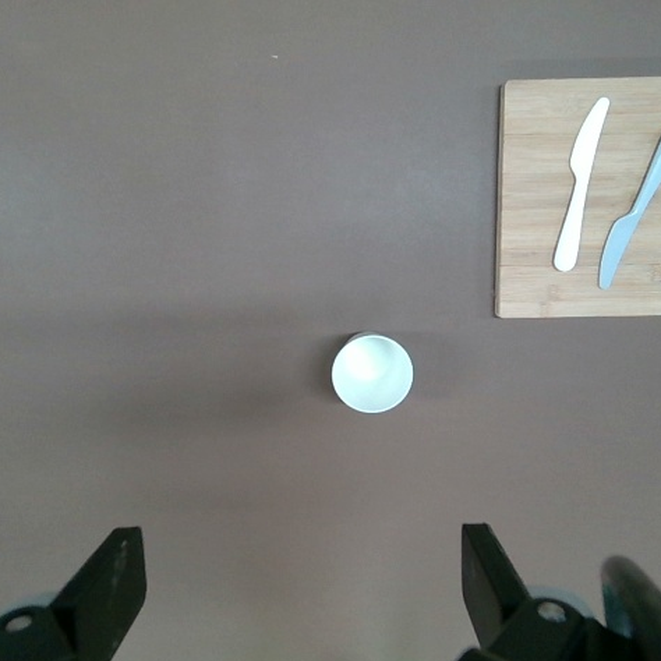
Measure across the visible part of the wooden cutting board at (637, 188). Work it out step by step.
True size ≈ 23.8 cm
Edge pixels: (635, 78), (640, 314)
Size in pixels = √((640 - 635)² + (314 - 78)²) = 236 px
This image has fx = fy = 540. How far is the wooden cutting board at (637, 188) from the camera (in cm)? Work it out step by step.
Distance = focal length × true size / size in pixels = 540 × 23.8 / 236 = 54.5 cm
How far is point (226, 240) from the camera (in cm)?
57.4
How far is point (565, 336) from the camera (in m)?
0.592
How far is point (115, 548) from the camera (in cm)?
13.3
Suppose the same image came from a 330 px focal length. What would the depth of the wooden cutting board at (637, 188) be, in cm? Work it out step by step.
Distance = focal length × true size / size in pixels = 330 × 23.8 / 236 = 33.3 cm
